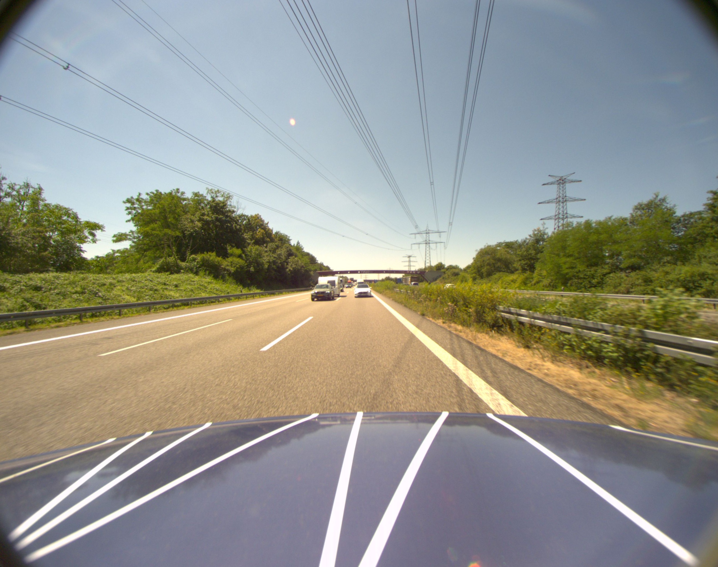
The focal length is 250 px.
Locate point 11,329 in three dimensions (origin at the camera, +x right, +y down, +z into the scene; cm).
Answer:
(-1519, 186, 1098)

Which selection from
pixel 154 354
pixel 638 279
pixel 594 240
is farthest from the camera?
pixel 594 240

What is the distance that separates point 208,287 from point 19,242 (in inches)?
558

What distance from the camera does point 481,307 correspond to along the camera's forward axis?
8.15 meters

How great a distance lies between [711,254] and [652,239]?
3.74 meters

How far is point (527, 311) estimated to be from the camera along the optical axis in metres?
6.24

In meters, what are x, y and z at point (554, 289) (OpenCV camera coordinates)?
(26.21, 0.41, 34.13)

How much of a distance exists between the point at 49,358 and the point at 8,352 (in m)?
2.48

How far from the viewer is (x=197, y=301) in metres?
20.6

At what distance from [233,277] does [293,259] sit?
28761 mm

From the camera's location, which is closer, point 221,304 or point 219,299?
point 221,304

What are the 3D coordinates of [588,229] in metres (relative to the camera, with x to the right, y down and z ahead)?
(27.49, -6.86, 30.35)

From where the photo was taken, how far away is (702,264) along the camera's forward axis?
20862 millimetres

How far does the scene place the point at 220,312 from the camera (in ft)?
54.5

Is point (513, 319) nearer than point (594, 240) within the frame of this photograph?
Yes

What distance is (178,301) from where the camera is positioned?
1846 cm

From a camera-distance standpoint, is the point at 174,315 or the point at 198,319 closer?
the point at 198,319

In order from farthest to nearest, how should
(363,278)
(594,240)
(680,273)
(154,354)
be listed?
(363,278)
(594,240)
(680,273)
(154,354)

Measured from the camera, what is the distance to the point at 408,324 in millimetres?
9983

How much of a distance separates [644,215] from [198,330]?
1656 inches

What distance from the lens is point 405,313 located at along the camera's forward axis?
43.3 feet

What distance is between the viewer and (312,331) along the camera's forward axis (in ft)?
29.5

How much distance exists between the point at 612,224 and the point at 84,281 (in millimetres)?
49764
